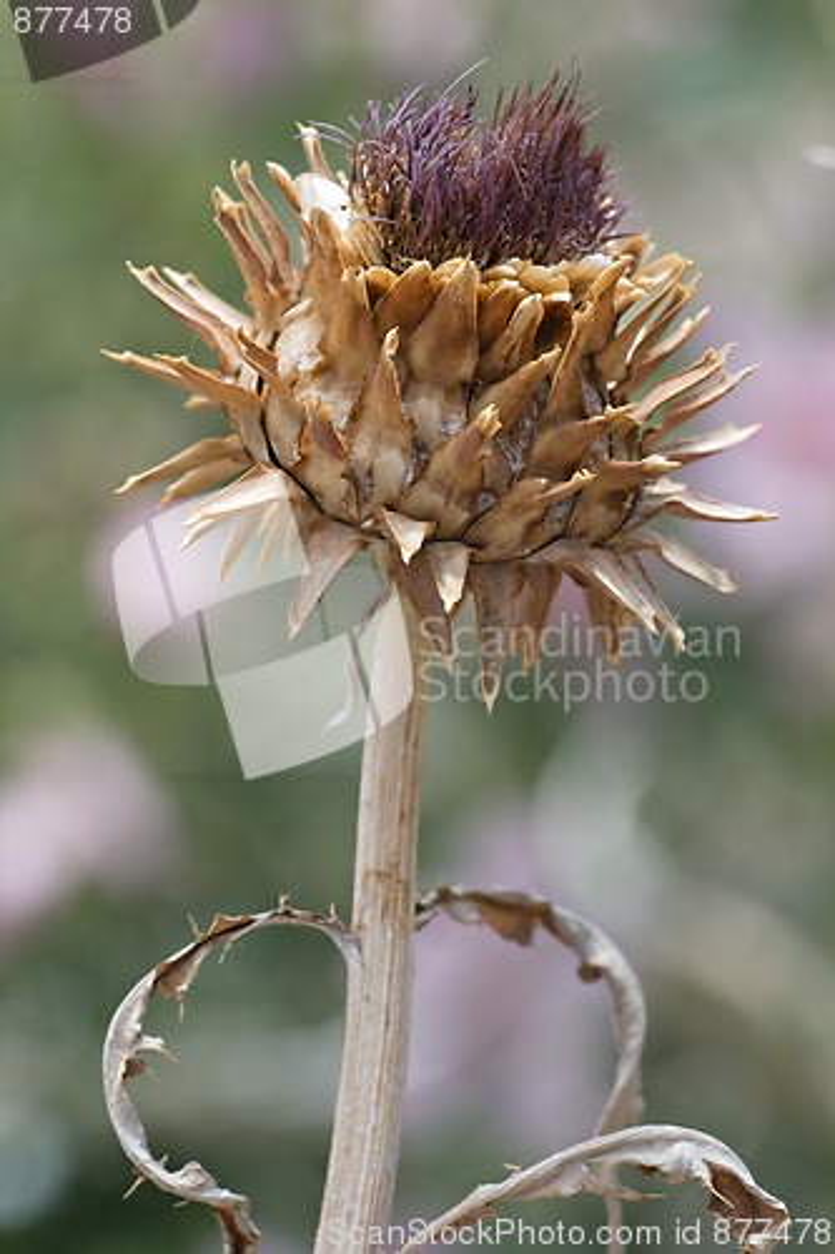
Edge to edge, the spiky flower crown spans 9.5 centimeters.
